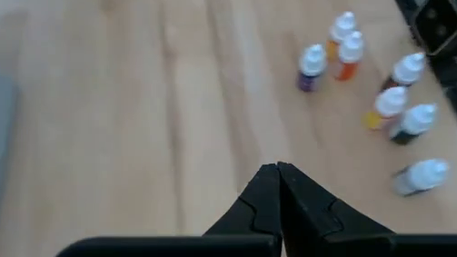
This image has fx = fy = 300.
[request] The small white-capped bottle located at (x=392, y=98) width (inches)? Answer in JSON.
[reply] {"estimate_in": 0.7}
